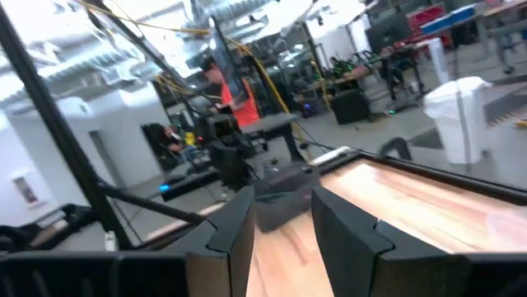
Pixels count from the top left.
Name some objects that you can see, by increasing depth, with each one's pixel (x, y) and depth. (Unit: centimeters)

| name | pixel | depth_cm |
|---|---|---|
| black office chair | [228, 154] | 57.4 |
| white trash can | [440, 104] | 216.1 |
| black monitor | [394, 29] | 430.4 |
| blue box | [465, 12] | 481.1 |
| blue box | [445, 21] | 501.3 |
| blue box | [430, 27] | 509.3 |

